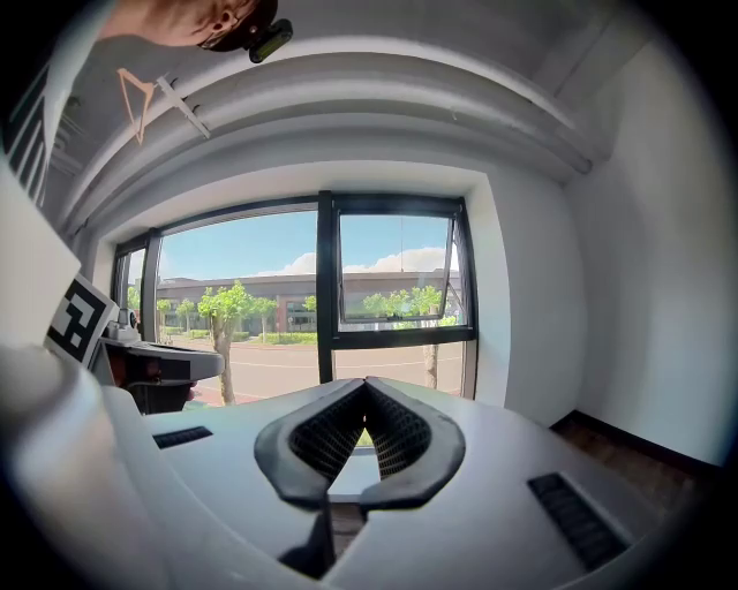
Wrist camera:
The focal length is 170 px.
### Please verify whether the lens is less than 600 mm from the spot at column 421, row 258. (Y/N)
N

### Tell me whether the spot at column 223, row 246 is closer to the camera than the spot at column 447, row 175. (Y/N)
N

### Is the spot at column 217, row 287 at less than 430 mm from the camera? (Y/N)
N

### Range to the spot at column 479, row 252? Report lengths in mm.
Somewhere near 934 mm.

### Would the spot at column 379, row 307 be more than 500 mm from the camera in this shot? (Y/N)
Y

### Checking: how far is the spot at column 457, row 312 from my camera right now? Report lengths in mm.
The camera is 1060 mm from the spot at column 457, row 312.

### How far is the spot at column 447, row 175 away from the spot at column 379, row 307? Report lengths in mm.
It's about 861 mm.

